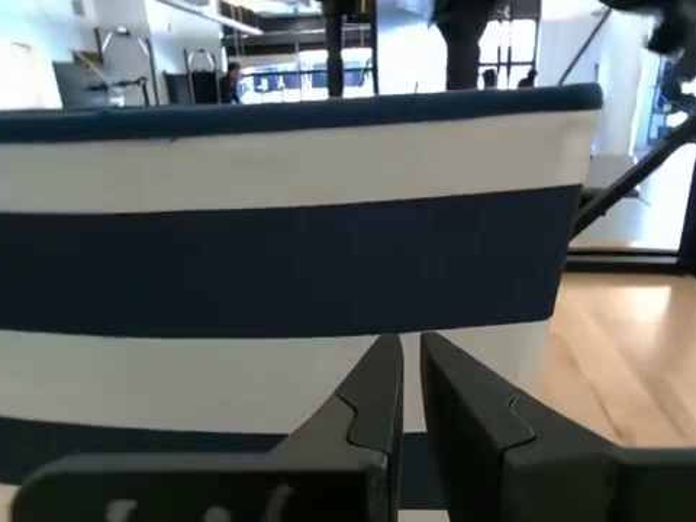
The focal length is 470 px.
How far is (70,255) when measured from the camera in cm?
21.7

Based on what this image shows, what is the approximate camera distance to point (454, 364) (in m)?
0.085

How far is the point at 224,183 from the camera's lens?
19.1cm

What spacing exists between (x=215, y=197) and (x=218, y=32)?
497.3 centimetres

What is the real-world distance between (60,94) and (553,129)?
13.991ft

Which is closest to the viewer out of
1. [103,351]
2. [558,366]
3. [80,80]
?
[103,351]

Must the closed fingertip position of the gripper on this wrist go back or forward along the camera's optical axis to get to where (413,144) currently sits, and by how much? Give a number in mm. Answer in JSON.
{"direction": "forward", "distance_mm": 76}

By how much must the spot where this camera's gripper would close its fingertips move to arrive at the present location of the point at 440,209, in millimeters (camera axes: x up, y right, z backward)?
(42, 25, -88)

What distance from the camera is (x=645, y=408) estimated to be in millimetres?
405

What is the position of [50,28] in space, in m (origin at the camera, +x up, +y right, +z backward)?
(1.781, -2.279, -3.647)

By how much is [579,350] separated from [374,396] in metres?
0.505

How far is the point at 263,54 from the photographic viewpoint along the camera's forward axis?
4446mm

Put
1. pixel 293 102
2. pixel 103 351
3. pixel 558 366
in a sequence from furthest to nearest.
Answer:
pixel 558 366 → pixel 103 351 → pixel 293 102

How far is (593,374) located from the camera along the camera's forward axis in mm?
458

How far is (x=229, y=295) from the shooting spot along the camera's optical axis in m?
0.218

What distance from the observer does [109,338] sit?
9.46 inches

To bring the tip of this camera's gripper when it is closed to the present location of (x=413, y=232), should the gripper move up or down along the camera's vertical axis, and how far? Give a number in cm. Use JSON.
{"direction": "up", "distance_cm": 3.2}

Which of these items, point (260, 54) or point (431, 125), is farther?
point (260, 54)

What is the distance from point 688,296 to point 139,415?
67.6cm

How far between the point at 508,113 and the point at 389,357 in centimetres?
13.4

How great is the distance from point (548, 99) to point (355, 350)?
0.140 m

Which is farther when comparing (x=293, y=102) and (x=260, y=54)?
(x=260, y=54)

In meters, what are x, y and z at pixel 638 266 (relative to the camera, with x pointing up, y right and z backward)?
(-0.008, 0.447, -0.703)

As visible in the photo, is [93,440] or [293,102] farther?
[93,440]

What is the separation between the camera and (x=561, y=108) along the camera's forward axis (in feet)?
0.614

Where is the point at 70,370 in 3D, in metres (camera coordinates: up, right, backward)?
(-0.060, -0.151, -0.257)

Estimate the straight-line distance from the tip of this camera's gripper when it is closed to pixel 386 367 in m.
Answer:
0.024
